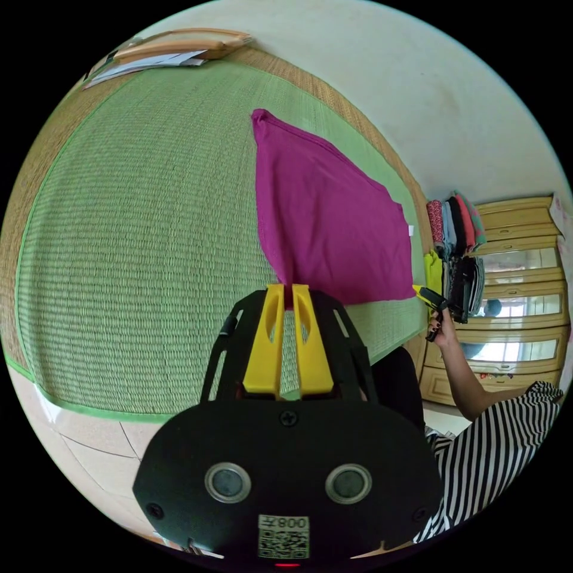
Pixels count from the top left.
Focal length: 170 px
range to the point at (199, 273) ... 17.4 centimeters.
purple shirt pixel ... (325, 223)
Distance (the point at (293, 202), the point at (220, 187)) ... 11.0 centimeters.
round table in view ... No.
